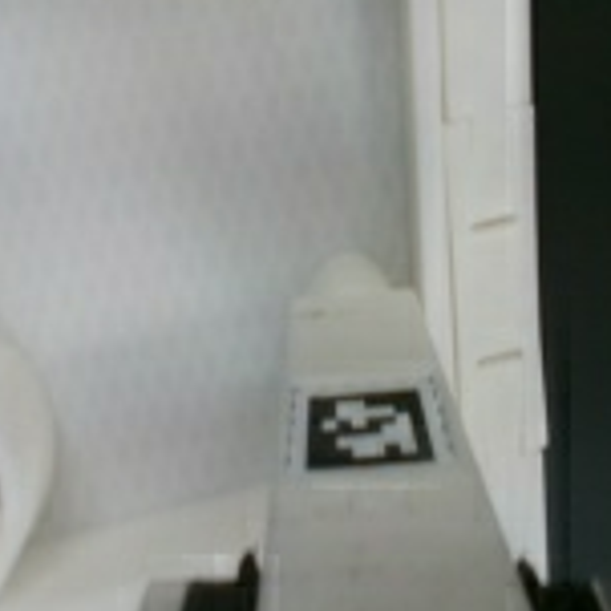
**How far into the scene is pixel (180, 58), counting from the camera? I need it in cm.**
17.4 centimetres

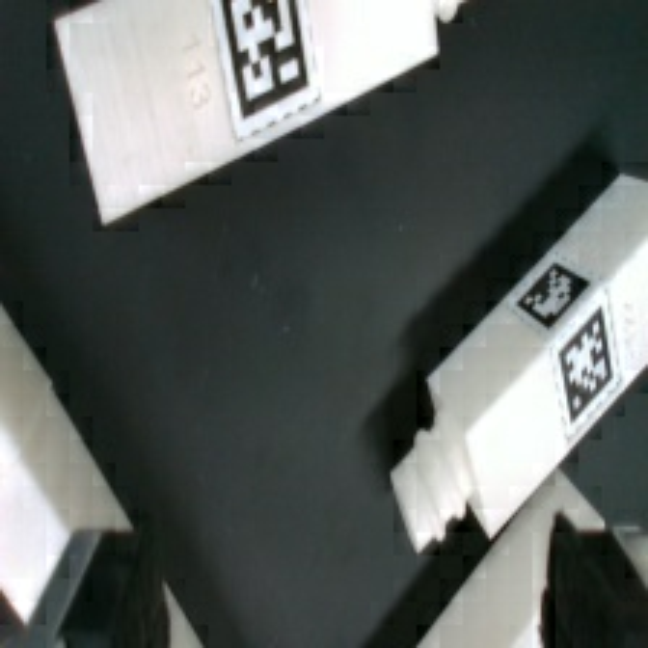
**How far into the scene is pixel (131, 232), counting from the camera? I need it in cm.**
15.5 centimetres

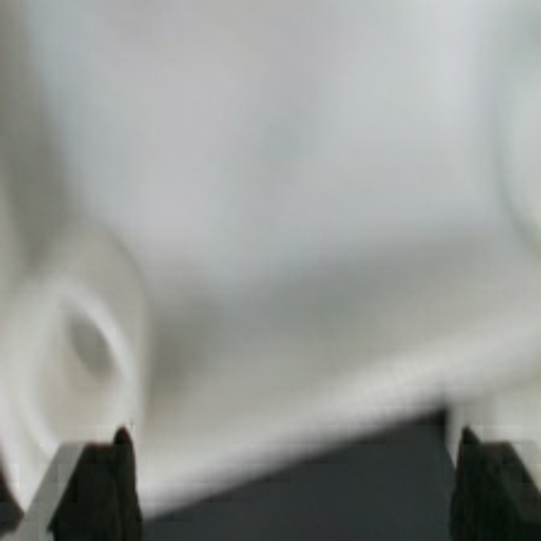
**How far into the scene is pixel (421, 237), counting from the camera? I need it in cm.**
14.4 centimetres

